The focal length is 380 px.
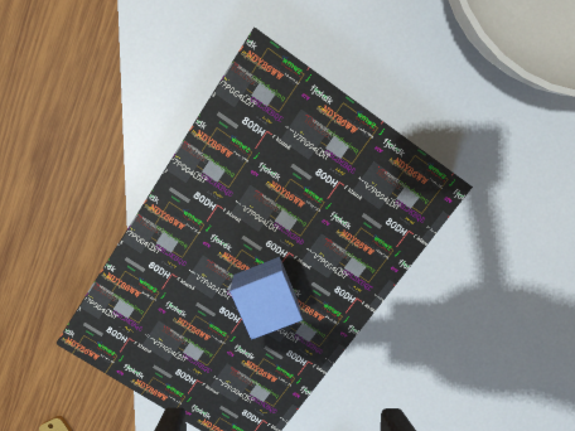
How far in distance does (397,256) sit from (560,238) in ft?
0.387

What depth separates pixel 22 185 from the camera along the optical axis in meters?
0.239

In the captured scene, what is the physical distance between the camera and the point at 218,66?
23.7 cm

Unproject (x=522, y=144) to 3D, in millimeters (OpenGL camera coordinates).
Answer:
(148, 45, -257)

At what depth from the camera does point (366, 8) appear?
239mm

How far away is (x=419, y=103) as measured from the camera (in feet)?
0.817

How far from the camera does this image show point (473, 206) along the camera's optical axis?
0.855ft

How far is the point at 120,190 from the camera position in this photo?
244 mm

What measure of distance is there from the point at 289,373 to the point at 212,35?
0.714ft

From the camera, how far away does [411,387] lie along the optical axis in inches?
10.91

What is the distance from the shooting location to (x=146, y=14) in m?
0.230

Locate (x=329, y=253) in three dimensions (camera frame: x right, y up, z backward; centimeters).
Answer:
(2.5, -2.4, -23.5)

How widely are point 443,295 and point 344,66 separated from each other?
165 mm
